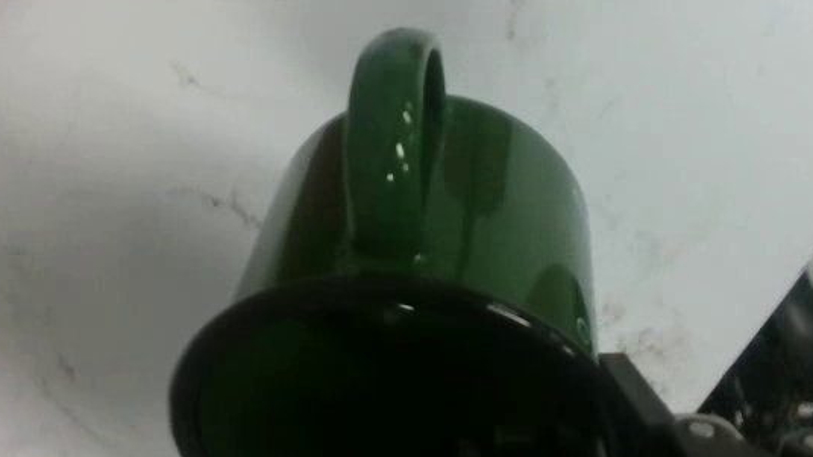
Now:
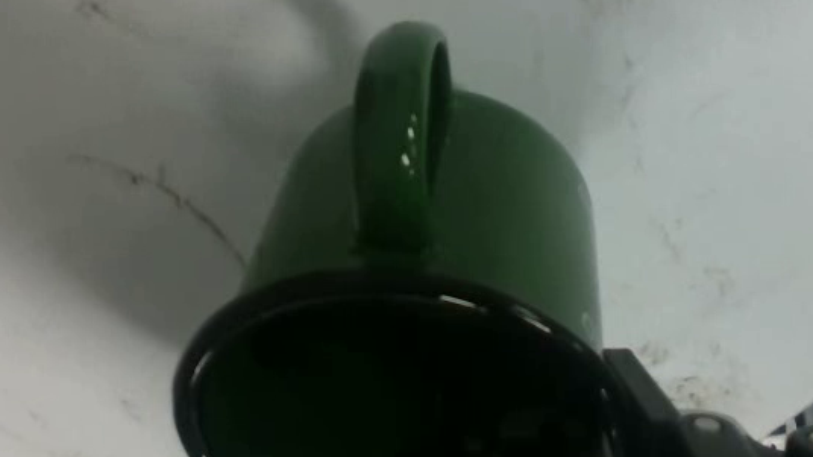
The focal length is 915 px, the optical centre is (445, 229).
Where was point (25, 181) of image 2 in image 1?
[137, 214]
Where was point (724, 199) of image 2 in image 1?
[636, 176]
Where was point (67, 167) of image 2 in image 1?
[168, 200]
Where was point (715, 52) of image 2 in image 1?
[605, 68]
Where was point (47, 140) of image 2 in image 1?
[155, 180]
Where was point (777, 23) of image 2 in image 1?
[642, 44]
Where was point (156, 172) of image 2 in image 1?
[231, 197]
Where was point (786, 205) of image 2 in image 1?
[681, 176]
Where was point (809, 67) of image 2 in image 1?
[670, 72]
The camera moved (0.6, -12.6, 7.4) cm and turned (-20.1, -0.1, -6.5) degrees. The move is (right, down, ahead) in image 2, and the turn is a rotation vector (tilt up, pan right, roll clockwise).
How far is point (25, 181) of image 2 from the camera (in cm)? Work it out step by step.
In image 1: (137, 214)
Lens distortion: small
Without the rotation = (137, 214) rotated by (20.1, 0.1, 6.5) degrees = (138, -161)
Parallax in y = -161 - 181 = -342 px
Pixels from centre = -161 - 229 = -390 px
Depth = (focal length * move down - pixels from centre * move ahead) / parallax = (915 * (-12.6) - (-390) * 7.4) / (-342) = (-11529 - (-2886)) / (-342) = -8643 / (-342) = 25.3 cm
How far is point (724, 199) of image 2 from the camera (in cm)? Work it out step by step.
In image 1: (636, 176)
Lens distortion: small
Without the rotation = (636, 176) rotated by (20.1, 0.1, 6.5) degrees = (678, -141)
Parallax in y = -141 - 199 = -340 px
Pixels from centre = -141 - 229 = -370 px
Depth = (focal length * move down - pixels from centre * move ahead) / parallax = (915 * (-12.6) - (-370) * 7.4) / (-340) = (-11529 - (-2738)) / (-340) = -8791 / (-340) = 25.9 cm
